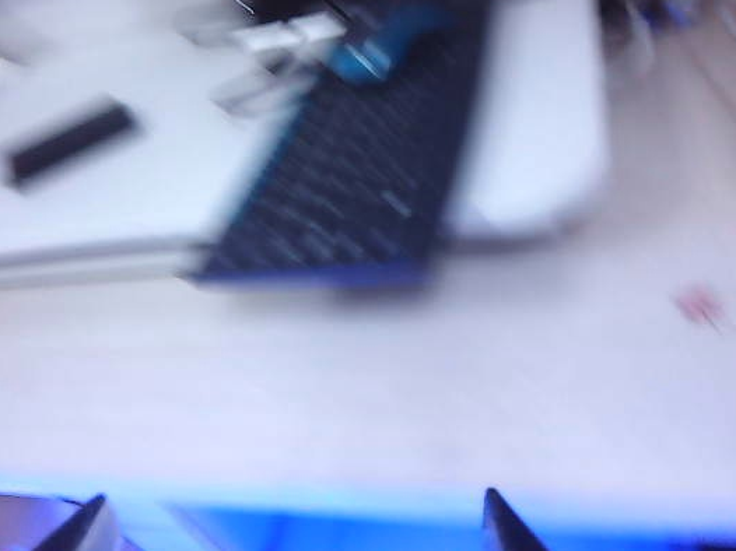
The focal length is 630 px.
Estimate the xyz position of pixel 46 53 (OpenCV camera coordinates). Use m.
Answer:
(-0.444, -0.307, 0.872)

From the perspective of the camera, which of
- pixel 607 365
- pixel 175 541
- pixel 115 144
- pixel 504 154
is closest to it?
pixel 607 365

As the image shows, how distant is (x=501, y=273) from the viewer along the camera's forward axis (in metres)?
0.380

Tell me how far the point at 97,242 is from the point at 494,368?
0.972 feet

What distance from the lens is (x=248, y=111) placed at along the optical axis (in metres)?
0.533

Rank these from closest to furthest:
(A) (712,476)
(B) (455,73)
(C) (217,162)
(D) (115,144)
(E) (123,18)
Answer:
(A) (712,476)
(B) (455,73)
(C) (217,162)
(D) (115,144)
(E) (123,18)

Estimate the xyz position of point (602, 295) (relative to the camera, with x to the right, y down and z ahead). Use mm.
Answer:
(126, 11, 346)

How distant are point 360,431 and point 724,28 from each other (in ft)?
1.452

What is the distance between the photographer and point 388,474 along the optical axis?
0.993 feet

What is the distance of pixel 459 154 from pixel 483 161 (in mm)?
17

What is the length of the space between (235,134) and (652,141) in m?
0.309

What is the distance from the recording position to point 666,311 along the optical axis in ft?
1.067

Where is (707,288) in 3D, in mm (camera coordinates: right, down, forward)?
(173, 7, 329)

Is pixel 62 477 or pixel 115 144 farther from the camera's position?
pixel 115 144

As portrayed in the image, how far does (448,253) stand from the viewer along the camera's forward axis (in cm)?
40.7

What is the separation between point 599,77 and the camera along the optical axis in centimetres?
39.8

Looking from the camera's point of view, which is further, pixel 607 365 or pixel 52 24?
pixel 52 24

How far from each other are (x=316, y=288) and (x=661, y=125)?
0.264 meters

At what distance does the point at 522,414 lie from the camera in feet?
1.002

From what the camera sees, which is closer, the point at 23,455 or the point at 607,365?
the point at 607,365

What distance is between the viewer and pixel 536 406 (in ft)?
1.005

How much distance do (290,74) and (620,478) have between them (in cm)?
43.4

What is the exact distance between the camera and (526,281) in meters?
0.369
